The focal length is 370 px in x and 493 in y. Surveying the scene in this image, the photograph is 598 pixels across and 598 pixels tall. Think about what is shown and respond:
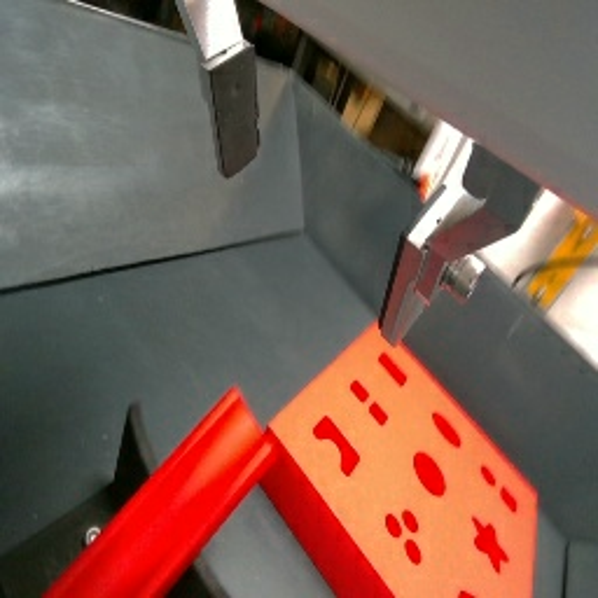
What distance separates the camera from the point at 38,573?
214 mm

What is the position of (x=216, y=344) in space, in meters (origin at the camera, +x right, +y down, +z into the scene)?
(-0.082, 0.037, 0.393)

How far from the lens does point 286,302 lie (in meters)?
0.496

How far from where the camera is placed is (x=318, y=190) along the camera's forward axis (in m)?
0.622

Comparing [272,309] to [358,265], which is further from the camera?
[358,265]

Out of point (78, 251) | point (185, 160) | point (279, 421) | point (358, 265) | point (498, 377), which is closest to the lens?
point (279, 421)

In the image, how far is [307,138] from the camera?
62.8 centimetres

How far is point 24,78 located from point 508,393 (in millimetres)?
610

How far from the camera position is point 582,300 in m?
0.481

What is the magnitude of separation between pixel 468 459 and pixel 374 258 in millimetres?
266

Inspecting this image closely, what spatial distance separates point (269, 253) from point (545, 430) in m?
0.411

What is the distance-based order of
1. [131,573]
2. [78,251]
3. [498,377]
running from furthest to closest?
[498,377] > [78,251] > [131,573]

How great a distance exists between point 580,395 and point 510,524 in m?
0.183

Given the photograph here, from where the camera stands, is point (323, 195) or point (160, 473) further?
point (323, 195)

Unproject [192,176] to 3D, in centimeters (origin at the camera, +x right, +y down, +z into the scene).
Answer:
(-12.8, -11.8, 46.7)

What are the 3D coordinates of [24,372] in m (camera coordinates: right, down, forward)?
(-0.211, 0.044, 0.285)

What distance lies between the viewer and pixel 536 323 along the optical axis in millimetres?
469

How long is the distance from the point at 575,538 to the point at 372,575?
0.354 meters

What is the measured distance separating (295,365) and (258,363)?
0.159 ft

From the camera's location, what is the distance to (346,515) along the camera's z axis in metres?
0.279

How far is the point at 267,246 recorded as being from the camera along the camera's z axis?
560mm

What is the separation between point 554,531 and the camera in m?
0.461
